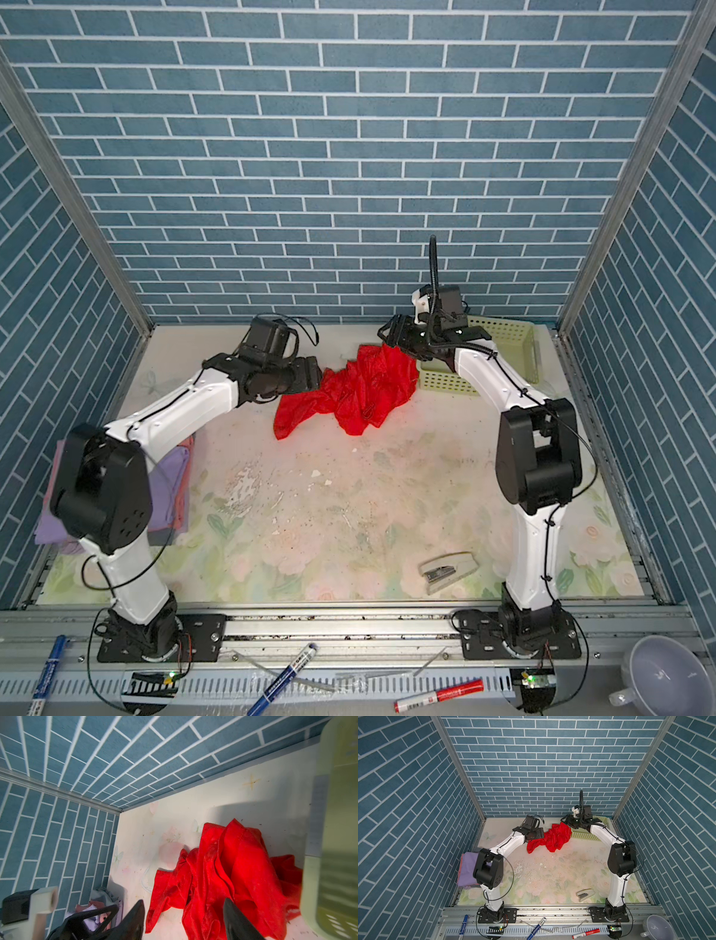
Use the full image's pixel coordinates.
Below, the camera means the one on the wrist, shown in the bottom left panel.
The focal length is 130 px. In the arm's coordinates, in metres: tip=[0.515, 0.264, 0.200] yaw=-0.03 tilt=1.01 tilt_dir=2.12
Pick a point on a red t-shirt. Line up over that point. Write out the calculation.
Red t-shirt: at (232, 871)
Spot straight below the gripper: (233, 891)
Gap right in the picture ≈ 0.002 m
Gap up in the picture ≈ 0.024 m
Picture right, in the arm's axes = (cos(yaw), sin(yaw)) = (cos(-0.03), sin(-0.03)) = (1.000, -0.030)
Picture up, in the arm's axes = (-sin(yaw), cos(yaw)) = (0.030, 1.000)
Move = gap right × picture right + gap up × picture up = 0.002 × (1.000, -0.030) + 0.024 × (0.030, 1.000) = (0.003, 0.024) m
New position = tip + move = (0.515, 0.264) + (0.003, 0.024) = (0.518, 0.288) m
Length of the move = √(0.003² + 0.024²) = 0.024 m
Lined up already (within 0.02 m)? 0.024 ≥ 0.02, so no
